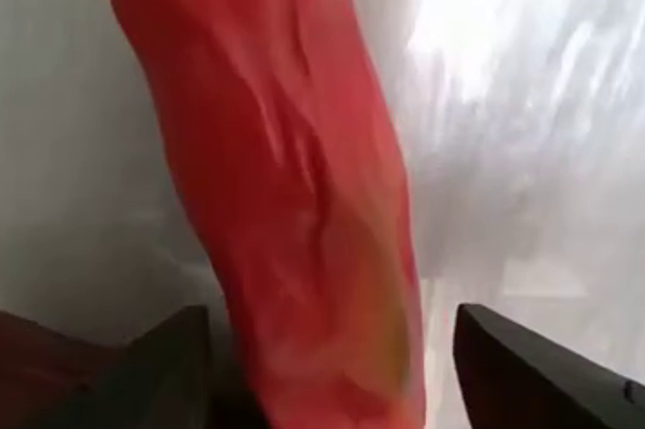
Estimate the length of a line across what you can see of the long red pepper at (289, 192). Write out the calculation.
True span ≈ 3.6 cm
Opposite edges: (188, 222), (402, 159)
Span in the image = sqrt((402 - 188)^2 + (222 - 159)^2) = 223 px
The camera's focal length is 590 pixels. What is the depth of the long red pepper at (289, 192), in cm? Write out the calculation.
Distance from the camera = focal length * true span / span in the image = 590 * 3.6 / 223 = 9.5 cm
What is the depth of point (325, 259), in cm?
9.1
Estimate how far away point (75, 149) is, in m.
0.117
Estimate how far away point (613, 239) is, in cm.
11.7
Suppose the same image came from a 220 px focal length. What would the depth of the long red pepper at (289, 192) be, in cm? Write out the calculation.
Distance from the camera = focal length * true span / span in the image = 220 * 3.6 / 223 = 3.6 cm
